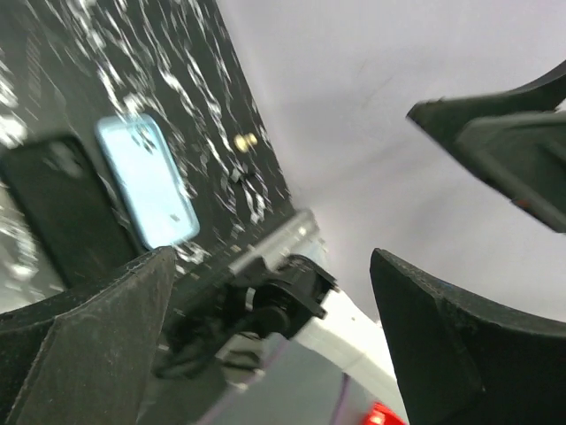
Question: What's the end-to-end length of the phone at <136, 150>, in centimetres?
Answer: In real life, the phone at <136, 150> is about 15.9 cm long.

